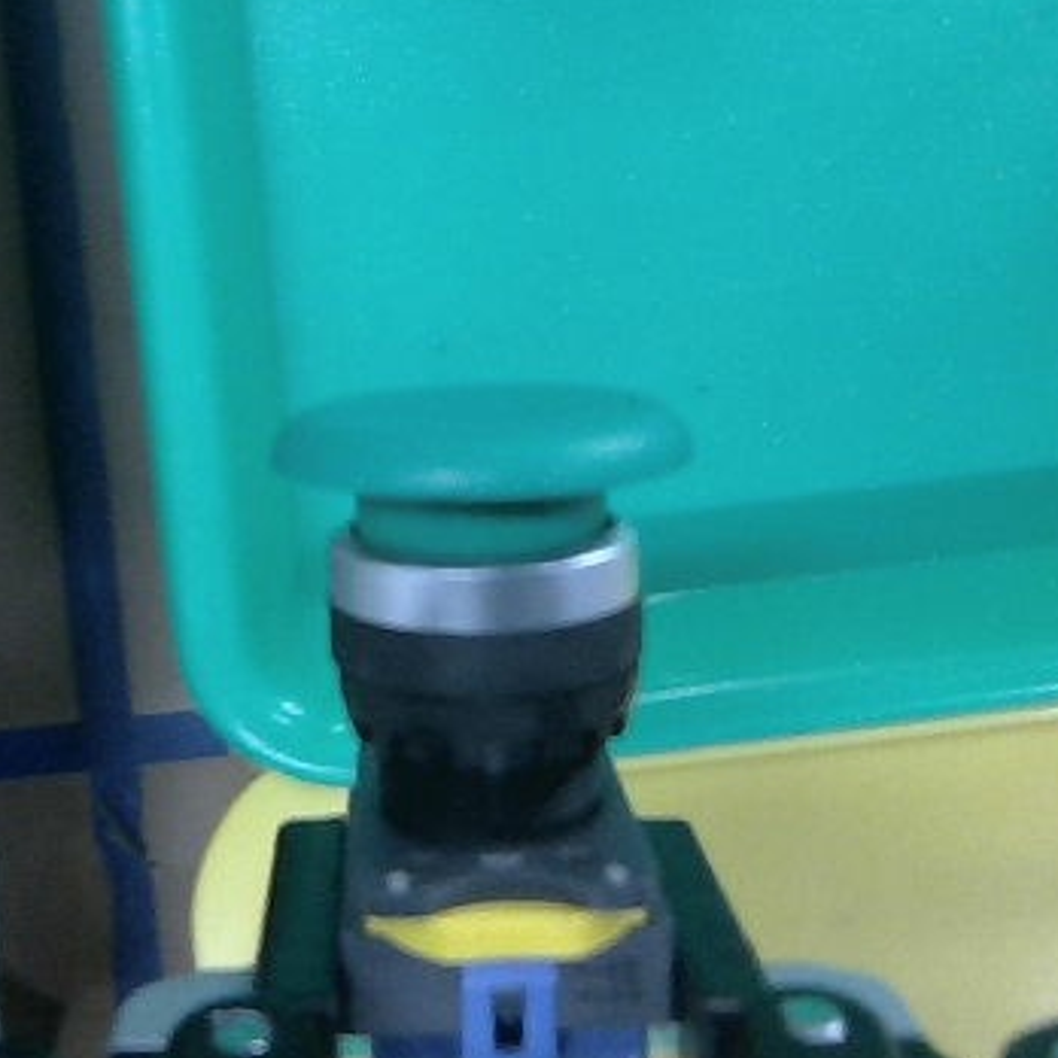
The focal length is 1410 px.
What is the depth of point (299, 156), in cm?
24.4
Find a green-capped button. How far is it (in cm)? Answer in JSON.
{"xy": [472, 475], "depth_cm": 13.1}
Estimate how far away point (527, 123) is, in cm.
24.5
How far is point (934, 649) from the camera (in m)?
0.239
